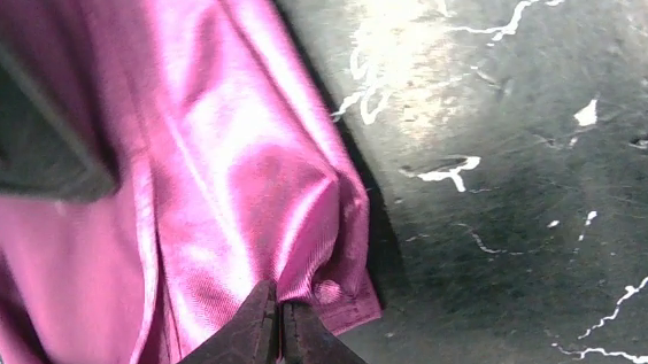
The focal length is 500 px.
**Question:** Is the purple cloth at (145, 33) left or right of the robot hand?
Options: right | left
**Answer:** left

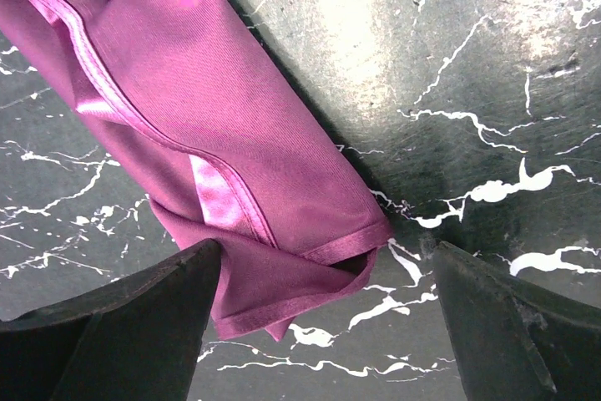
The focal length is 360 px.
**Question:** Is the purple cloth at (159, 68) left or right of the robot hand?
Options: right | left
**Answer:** left

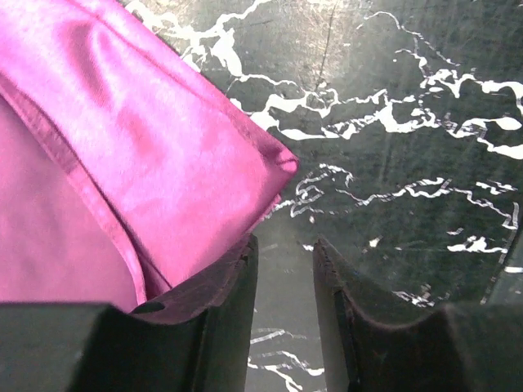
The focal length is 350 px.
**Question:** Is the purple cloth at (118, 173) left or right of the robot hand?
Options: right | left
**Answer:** left

